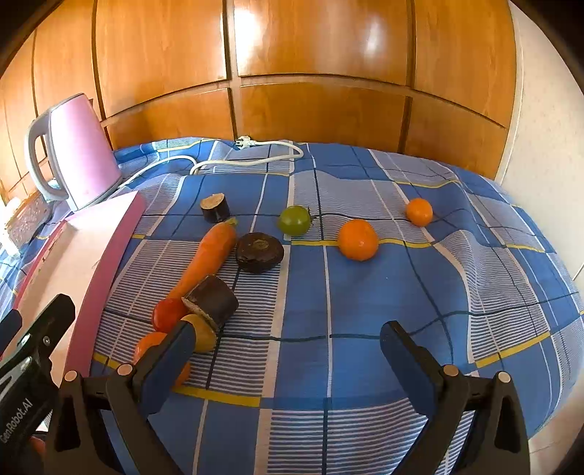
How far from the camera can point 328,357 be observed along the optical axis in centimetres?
13.8

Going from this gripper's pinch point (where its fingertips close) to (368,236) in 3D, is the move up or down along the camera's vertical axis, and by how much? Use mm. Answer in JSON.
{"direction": "up", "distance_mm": 54}

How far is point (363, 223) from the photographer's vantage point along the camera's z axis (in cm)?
20.5

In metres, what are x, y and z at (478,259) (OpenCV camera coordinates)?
(0.223, 0.006, 0.192)

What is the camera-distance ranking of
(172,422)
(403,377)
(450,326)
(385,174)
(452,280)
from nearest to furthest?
1. (403,377)
2. (172,422)
3. (450,326)
4. (452,280)
5. (385,174)

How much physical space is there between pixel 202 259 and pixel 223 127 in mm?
394

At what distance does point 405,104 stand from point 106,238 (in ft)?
2.057

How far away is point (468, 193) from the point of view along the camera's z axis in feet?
1.067

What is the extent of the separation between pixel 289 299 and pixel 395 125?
1.575ft

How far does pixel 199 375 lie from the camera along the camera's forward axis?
130 mm

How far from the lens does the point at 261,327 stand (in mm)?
159

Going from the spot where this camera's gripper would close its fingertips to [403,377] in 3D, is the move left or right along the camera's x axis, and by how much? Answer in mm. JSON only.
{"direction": "right", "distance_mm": 48}

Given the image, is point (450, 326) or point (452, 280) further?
point (452, 280)

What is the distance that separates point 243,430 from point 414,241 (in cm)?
24.6

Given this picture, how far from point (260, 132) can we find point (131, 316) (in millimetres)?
447

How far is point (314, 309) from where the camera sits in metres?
0.171

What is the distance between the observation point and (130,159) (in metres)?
0.443

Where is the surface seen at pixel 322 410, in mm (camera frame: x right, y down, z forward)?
(21, 95, 113)

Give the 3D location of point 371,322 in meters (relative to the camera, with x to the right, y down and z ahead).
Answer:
(0.064, 0.052, 0.157)

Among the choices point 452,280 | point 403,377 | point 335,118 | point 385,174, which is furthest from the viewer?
point 335,118

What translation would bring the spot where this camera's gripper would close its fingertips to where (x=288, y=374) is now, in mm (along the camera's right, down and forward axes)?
(0, 41, 2)

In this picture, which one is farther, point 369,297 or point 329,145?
point 329,145

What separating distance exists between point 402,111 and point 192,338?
0.562m

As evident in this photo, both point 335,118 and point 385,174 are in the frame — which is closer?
point 385,174

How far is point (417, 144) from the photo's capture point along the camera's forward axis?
438 millimetres

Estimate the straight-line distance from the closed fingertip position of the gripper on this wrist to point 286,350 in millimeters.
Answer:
33

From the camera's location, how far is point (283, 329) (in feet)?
0.518
